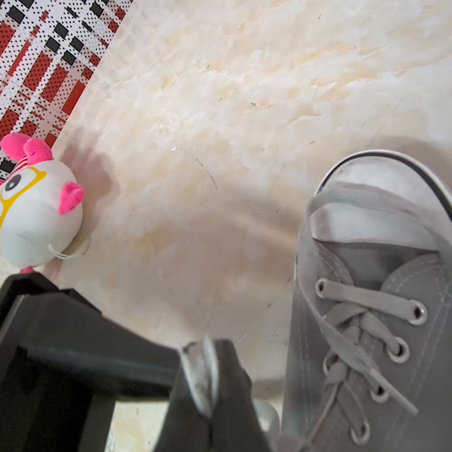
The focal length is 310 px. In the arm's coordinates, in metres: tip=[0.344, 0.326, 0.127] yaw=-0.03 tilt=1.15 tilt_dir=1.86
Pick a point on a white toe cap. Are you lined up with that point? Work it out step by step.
White toe cap: at (379, 182)
Going straight down, the gripper lands at: (297, 382)
Error right in the image ~ 0.059 m
Error up in the image ~ 0.080 m
Image right, in the arm's axes = (cos(yaw), sin(yaw)) = (cos(-0.03), sin(-0.03)) = (1.000, -0.030)
Image up, in the arm's axes = (-sin(yaw), cos(yaw)) = (0.030, 1.000)
Move = error right * image right + error up * image up = 0.059 * (1.000, -0.030) + 0.080 * (0.030, 1.000) = (0.061, 0.078) m
Target = tip + move = (0.344, 0.326) + (0.061, 0.078) = (0.405, 0.404) m
Distance to move = sqrt(0.061**2 + 0.078**2) = 0.099 m
Lined up (within 0.02 m)? 0.099 >= 0.02, so no
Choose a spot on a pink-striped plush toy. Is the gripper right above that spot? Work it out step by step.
Pink-striped plush toy: at (35, 215)
Going straight down, the gripper lands at: (297, 382)
Error right in the image ~ -0.262 m
Error up in the image ~ 0.151 m
Image right, in the arm's axes = (cos(yaw), sin(yaw)) = (cos(-0.03), sin(-0.03)) = (1.000, -0.030)
Image up, in the arm's axes = (-sin(yaw), cos(yaw)) = (0.030, 1.000)
Move = error right * image right + error up * image up = -0.262 * (1.000, -0.030) + 0.151 * (0.030, 1.000) = (-0.257, 0.159) m
Target = tip + move = (0.344, 0.326) + (-0.257, 0.159) = (0.087, 0.485) m
Distance to move = sqrt((-0.257)**2 + 0.159**2) = 0.302 m
Lined up (within 0.02 m)? 0.302 >= 0.02, so no
